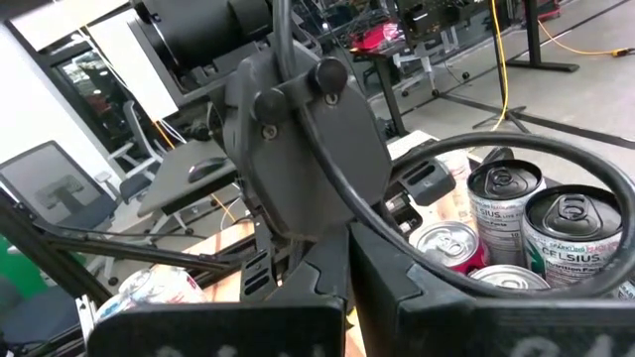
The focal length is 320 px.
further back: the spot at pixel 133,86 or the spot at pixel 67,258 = spot at pixel 133,86
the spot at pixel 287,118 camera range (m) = 0.127
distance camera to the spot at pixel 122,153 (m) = 2.911
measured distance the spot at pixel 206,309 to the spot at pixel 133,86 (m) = 3.281
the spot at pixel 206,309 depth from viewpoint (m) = 0.035
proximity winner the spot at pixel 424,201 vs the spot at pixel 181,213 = spot at pixel 424,201
